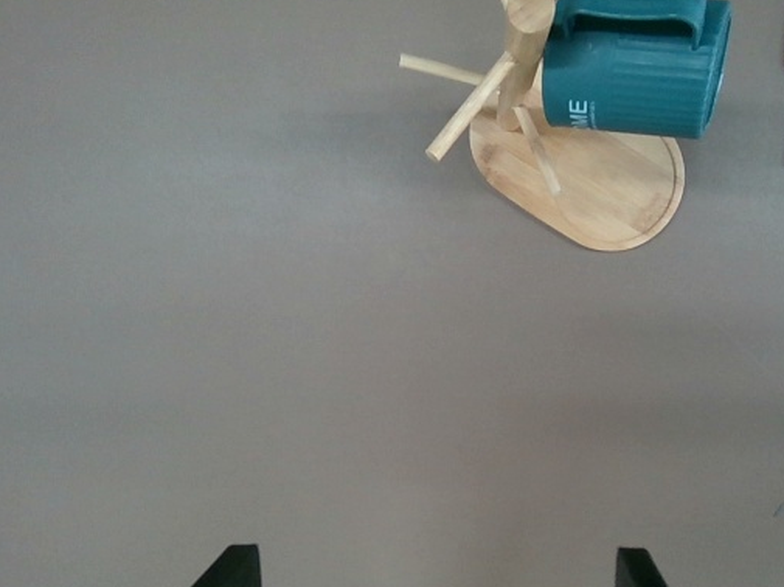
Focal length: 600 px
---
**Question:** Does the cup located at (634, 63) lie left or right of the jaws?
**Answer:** Confirmed: right.

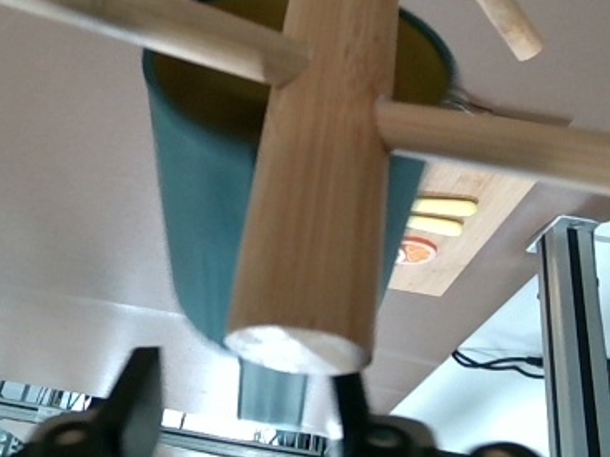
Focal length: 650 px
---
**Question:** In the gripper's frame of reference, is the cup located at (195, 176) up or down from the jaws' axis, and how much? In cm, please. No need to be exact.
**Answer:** It's 6 cm up.

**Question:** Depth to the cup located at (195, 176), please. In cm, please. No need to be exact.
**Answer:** 15 cm or so.

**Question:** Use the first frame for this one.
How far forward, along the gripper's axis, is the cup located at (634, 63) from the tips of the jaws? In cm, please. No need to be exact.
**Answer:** Roughly 19 cm ahead of the tips.

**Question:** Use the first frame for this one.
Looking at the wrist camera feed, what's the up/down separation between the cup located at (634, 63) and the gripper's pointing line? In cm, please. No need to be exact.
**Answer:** About 21 cm up.

